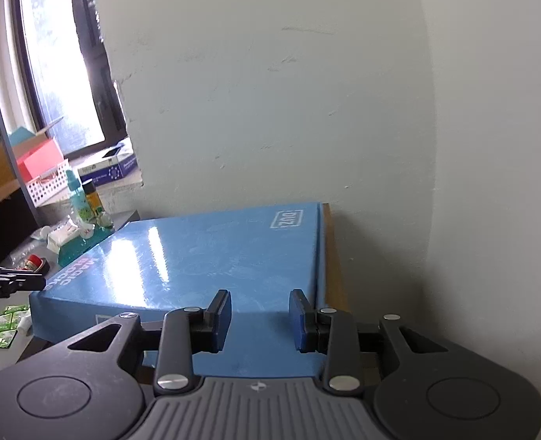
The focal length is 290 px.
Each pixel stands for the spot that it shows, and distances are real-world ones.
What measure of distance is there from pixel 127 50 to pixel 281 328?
550 mm

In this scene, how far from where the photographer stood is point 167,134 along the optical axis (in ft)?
1.693

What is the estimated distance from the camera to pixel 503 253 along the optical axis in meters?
0.256

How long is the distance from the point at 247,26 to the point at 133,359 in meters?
0.489

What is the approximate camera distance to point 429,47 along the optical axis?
0.365 metres

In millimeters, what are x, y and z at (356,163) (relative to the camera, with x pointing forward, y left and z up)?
(490, -150, 99)

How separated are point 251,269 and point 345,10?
1.367 feet

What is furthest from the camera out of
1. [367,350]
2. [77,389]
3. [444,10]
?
[444,10]

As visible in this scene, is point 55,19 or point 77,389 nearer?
point 77,389

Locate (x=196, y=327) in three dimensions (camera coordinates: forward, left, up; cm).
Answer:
(9.0, 2.4, -3.6)

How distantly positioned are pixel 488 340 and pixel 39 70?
2.506 meters

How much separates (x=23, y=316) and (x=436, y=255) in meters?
0.733

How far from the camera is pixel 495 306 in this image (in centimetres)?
27.0

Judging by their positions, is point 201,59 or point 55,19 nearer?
point 201,59

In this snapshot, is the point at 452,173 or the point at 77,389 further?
the point at 452,173

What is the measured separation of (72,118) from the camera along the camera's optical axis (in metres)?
1.533

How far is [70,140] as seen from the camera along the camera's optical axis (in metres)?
1.613

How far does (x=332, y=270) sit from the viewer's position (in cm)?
34.5

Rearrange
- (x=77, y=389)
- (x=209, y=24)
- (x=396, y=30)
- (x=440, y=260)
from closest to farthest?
1. (x=77, y=389)
2. (x=396, y=30)
3. (x=209, y=24)
4. (x=440, y=260)

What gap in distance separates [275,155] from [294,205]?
0.462ft

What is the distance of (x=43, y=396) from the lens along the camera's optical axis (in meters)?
0.038

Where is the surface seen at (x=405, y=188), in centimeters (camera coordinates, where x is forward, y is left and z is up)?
(49.5, -24.9, 5.8)

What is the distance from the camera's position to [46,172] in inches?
27.60
